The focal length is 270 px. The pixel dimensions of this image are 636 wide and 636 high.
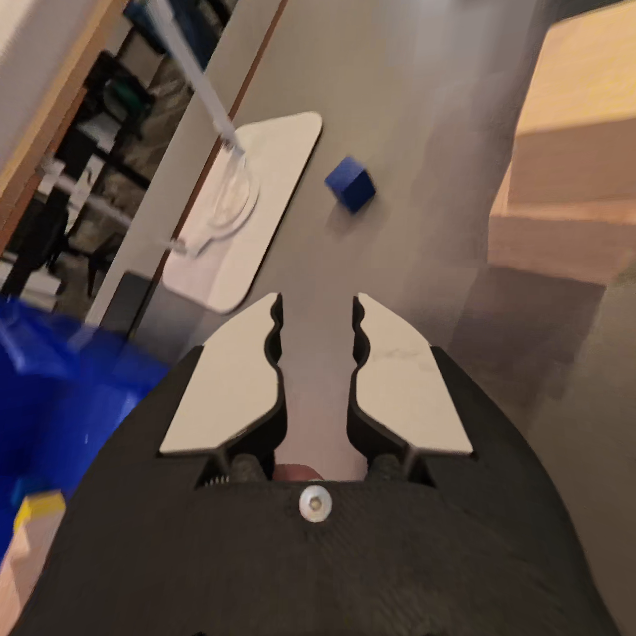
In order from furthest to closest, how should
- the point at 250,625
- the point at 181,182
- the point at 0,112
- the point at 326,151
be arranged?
the point at 181,182 > the point at 326,151 > the point at 0,112 > the point at 250,625

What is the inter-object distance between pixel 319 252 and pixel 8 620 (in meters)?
0.308

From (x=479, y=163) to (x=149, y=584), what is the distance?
23.7cm

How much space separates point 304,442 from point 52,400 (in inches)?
14.47

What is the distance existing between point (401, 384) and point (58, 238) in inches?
107.51

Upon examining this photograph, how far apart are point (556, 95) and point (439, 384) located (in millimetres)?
90

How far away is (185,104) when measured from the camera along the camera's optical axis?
2.749 meters

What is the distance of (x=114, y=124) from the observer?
10.959 feet

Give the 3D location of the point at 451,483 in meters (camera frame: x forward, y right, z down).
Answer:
(0.056, 0.028, 0.035)

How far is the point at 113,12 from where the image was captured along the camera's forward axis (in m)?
0.162

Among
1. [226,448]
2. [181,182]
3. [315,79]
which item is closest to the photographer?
[226,448]

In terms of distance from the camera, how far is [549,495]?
2.12 inches

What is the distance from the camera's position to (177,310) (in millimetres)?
309

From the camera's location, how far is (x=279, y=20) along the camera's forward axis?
390 millimetres

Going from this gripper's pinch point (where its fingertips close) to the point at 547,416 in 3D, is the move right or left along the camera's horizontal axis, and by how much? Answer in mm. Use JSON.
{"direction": "right", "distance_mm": 107}

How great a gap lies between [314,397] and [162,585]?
15.1 centimetres

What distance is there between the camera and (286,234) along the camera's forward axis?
25.1cm

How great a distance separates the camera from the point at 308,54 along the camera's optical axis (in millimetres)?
323

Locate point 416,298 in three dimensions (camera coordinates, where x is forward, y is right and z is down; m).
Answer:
(0.171, 0.063, -0.012)

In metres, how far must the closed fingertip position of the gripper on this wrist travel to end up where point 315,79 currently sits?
0.302

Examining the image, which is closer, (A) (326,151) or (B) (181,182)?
(A) (326,151)

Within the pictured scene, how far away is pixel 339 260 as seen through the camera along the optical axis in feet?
0.692

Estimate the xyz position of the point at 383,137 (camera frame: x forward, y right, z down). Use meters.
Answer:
(0.225, 0.055, -0.151)

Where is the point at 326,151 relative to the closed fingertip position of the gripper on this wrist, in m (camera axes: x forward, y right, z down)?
(0.113, 0.008, -0.149)

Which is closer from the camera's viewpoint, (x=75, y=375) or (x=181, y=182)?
(x=75, y=375)

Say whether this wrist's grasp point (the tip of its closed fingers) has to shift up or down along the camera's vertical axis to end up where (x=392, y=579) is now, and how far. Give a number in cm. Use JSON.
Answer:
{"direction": "down", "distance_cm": 5.0}

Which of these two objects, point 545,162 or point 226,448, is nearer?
point 226,448
